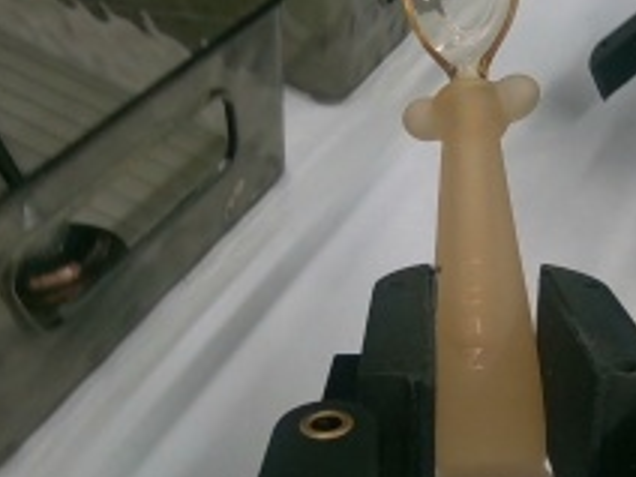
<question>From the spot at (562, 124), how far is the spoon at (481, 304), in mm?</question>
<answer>Around 231 mm</answer>
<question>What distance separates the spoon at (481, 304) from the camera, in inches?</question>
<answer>Around 3.5 in</answer>
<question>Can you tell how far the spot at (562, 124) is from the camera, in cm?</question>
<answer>Around 29.1 cm</answer>
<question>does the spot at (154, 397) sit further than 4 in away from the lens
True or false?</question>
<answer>True</answer>
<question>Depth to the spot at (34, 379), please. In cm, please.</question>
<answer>Around 18.4 cm</answer>
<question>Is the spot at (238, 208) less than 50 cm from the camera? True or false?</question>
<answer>True</answer>
